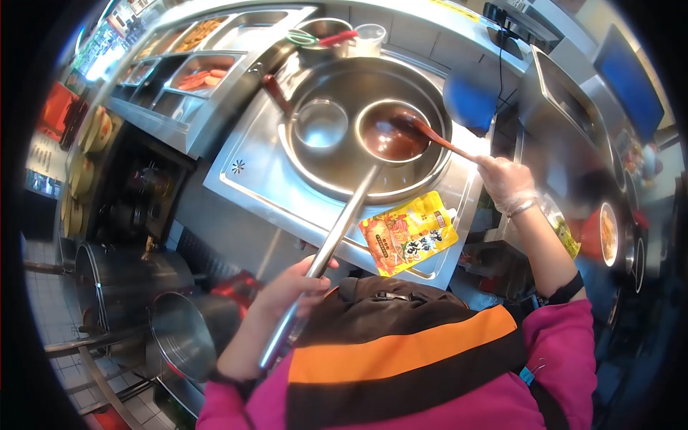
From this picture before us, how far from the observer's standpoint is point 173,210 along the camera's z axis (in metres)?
1.122

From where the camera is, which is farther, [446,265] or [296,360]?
[446,265]

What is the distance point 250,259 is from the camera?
1209 millimetres

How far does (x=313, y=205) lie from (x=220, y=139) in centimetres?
36.5

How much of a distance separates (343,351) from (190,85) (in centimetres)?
83.5

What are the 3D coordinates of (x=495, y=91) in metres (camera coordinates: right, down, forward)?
(0.442, -0.433, 0.499)

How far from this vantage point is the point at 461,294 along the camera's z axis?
114.1cm

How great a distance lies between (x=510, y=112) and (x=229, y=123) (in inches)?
35.96

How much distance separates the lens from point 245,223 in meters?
1.134

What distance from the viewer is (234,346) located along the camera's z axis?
0.853 feet

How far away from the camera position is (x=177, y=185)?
1072 mm

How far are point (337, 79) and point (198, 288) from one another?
1.295m

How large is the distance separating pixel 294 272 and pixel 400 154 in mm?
360

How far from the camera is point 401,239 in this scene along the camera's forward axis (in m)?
0.457

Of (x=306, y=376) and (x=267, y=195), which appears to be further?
(x=267, y=195)

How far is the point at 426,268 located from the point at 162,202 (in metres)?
1.572

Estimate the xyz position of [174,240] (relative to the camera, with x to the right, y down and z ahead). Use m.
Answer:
(-1.245, 0.095, 1.112)

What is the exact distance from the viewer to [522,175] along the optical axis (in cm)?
26.9

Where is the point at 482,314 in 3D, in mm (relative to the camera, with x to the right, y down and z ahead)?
(141, 99, 204)

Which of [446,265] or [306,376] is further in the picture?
[446,265]

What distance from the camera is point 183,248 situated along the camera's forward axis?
1.133 meters
